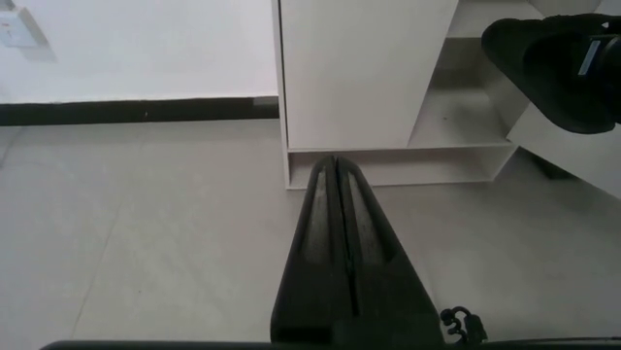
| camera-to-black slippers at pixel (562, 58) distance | 33.1 centimetres |
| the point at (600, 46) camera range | 29.9 centimetres |
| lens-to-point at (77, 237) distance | 63.8 centimetres |
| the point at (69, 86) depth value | 74.4 centimetres |
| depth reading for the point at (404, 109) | 55.3 centimetres |
